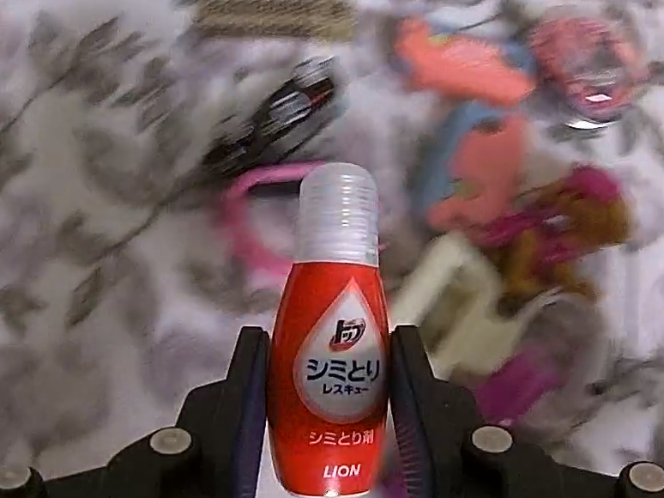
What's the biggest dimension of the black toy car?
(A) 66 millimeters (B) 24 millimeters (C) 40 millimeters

A

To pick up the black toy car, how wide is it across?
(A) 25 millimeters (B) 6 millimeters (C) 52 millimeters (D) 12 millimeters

A

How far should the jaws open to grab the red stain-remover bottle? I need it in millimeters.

24 millimeters

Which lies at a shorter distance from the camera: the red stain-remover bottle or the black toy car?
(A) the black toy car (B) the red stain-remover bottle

B

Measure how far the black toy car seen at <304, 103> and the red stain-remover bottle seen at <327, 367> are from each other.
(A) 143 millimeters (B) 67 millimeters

A

